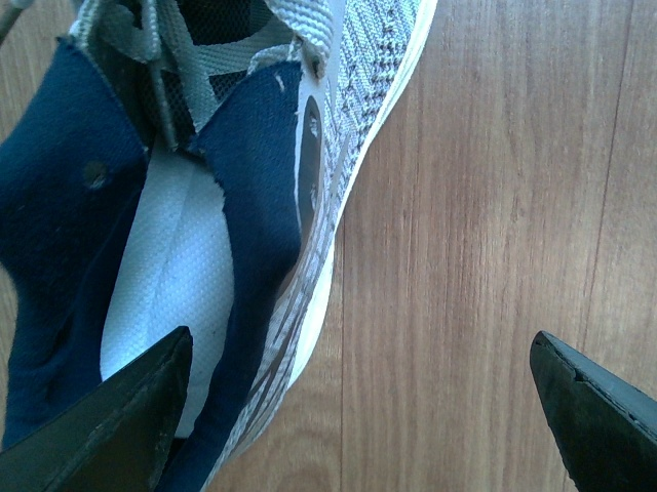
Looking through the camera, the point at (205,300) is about 127 mm away.
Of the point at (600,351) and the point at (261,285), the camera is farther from the point at (600,351).
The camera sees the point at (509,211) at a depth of 171 mm.
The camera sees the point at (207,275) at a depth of 128 mm.
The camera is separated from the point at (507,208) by 171 mm.
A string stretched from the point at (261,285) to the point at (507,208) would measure 135 mm.
